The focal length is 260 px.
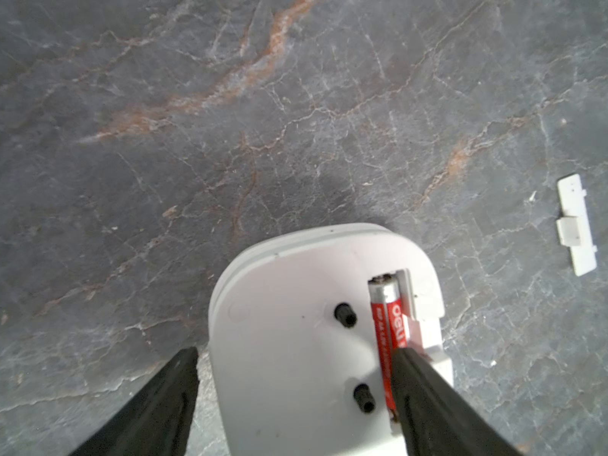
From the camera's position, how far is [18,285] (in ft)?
0.328

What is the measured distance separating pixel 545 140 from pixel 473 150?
5.1 centimetres

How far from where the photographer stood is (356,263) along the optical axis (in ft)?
0.307

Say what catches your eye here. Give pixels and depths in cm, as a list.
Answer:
- face-down alarm [285, 315]: 8.8 cm
- battery [386, 327]: 9.6 cm

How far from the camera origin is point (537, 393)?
16.6 centimetres

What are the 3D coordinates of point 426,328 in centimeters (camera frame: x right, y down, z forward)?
(4.8, 3.7, 10.5)

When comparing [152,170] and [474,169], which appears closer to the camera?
[152,170]

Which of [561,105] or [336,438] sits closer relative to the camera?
[336,438]

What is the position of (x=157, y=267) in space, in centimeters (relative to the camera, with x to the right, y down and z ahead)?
(-6.6, 1.7, 11.2)

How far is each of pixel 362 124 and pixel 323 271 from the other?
7.9 cm

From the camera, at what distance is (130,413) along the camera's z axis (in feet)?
0.209

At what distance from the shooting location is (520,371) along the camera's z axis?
16.2 centimetres

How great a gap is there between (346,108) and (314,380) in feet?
0.376

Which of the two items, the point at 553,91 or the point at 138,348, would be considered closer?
the point at 138,348

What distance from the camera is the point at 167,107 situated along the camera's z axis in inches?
4.32

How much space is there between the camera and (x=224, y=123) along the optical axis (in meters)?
0.116

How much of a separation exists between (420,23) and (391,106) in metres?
0.045

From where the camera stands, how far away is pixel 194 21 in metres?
0.110
